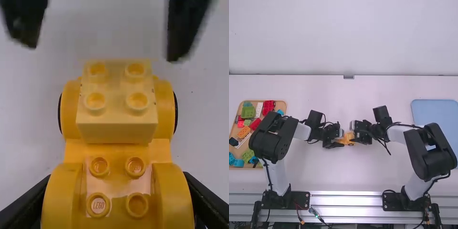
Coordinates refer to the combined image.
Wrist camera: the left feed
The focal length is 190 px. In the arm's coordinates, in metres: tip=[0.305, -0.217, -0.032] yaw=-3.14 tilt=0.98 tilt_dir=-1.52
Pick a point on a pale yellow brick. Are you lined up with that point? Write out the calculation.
Pale yellow brick: pixel (117, 129)
Where the gripper would land if lowered vertically: (117, 183)
Gap right in the image ≈ 0.002 m
Gap up in the image ≈ 0.015 m
Image right, in the arm's axes = (cos(yaw), sin(yaw)) = (cos(-3.14), sin(-3.14)) = (-1.000, -0.002)
Image up, in the arm's axes = (-sin(yaw), cos(yaw)) = (0.002, -1.000)
Move = gap right × image right + gap up × image up = 0.002 × (-1.000, -0.002) + 0.015 × (0.002, -1.000) = (-0.002, -0.015) m
Target = tip + move = (0.305, -0.217) + (-0.002, -0.015) = (0.303, -0.232) m
Distance to move = √((-0.002)² + (-0.015)²) = 0.015 m
Lined up (within 0.02 m)? 0.015 < 0.02, so yes
